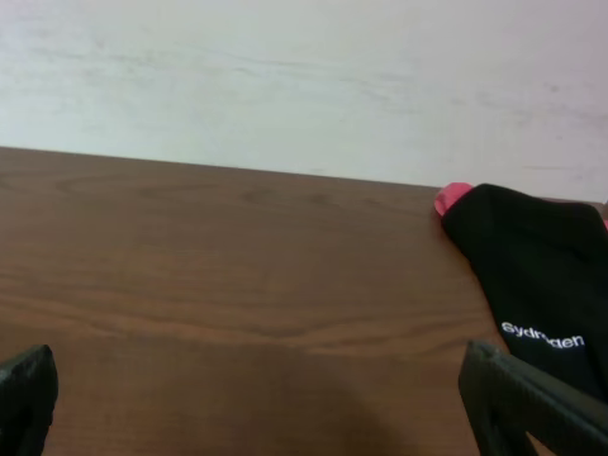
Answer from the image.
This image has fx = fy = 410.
To be in line with the black cloth located at <571, 290>, the fingertips should slide 30.2 cm to the right.
